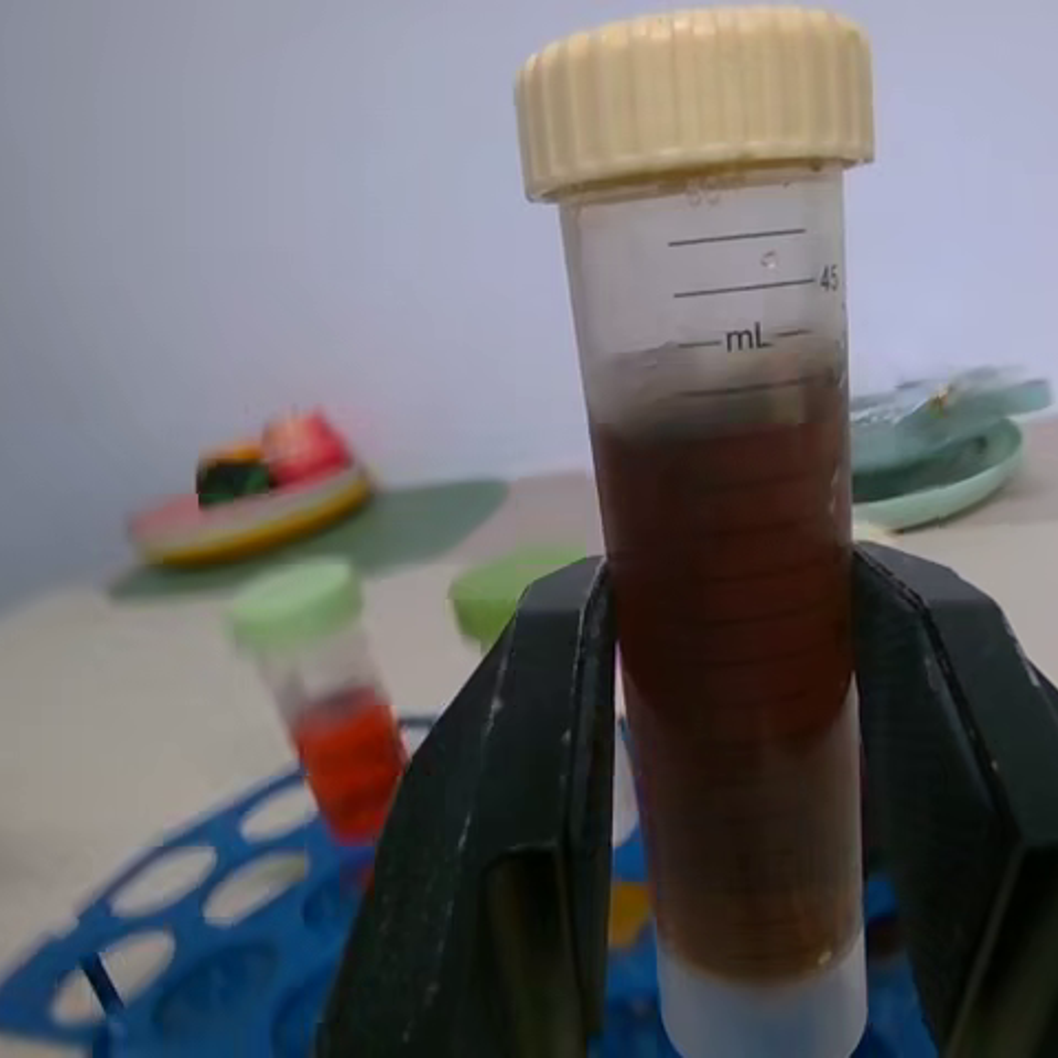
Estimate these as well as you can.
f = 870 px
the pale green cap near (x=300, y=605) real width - 0.035 metres.
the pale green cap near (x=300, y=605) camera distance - 0.229 metres.
